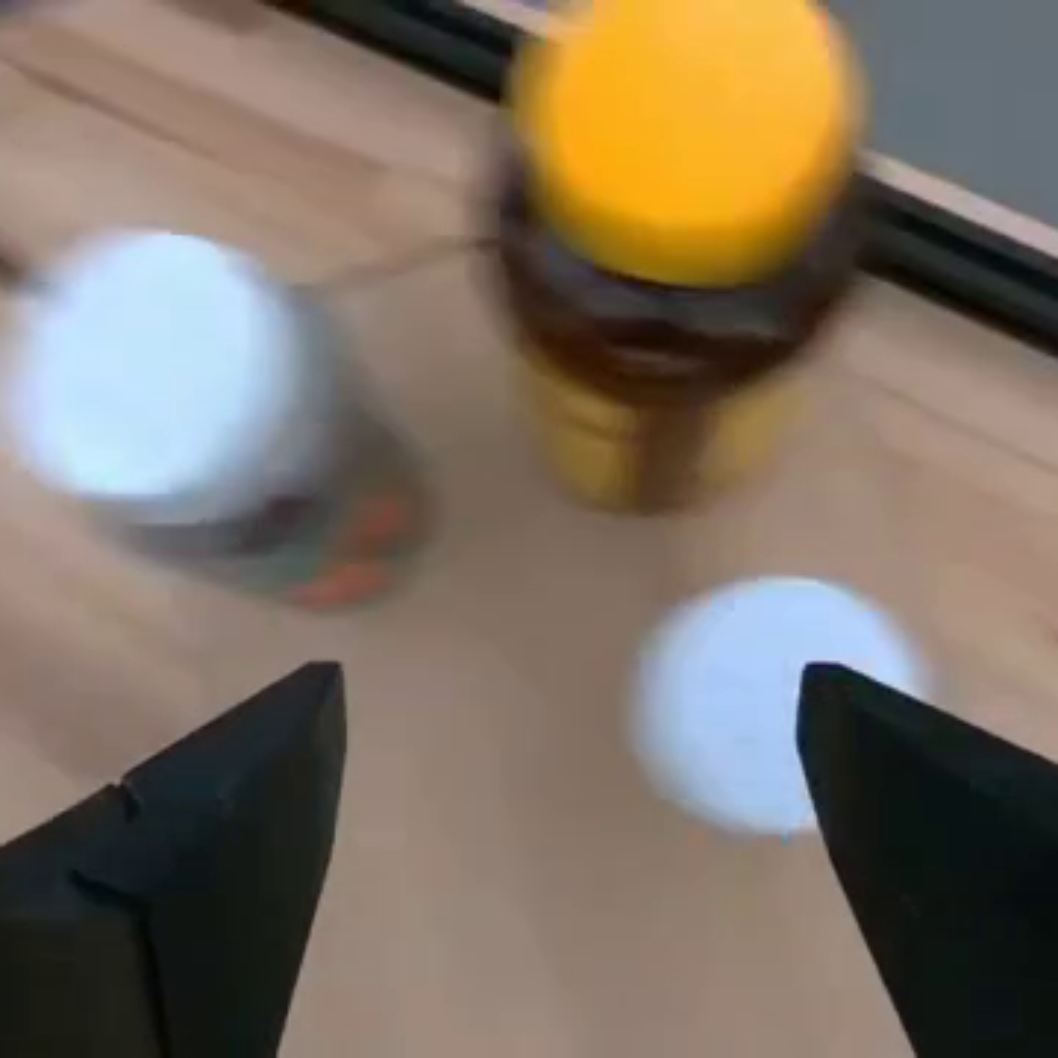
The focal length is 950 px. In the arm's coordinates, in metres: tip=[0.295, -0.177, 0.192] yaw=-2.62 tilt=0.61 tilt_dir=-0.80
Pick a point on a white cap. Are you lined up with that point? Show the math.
White cap: pixel (157, 377)
Spot straight below the gripper: (624, 736)
Offset right in the picture ≈ -0.074 m
Offset up in the picture ≈ 0.056 m
Picture right, in the arm's axes = (cos(yaw), sin(yaw)) = (cos(-2.62), sin(-2.62)) = (-0.867, -0.498)
Picture up, in the arm's axes = (-sin(yaw), cos(yaw)) = (0.498, -0.867)
Move = offset right * picture right + offset up * picture up = -0.074 * (-0.867, -0.498) + 0.056 * (0.498, -0.867) = (0.092, -0.012) m
New position = tip + move = (0.295, -0.177) + (0.092, -0.012) = (0.387, -0.189) m
Distance to move = sqrt(0.092^2 + (-0.012)^2) = 0.093 m
Lined up (within 0.02 m)? 0.093 >= 0.02, so no
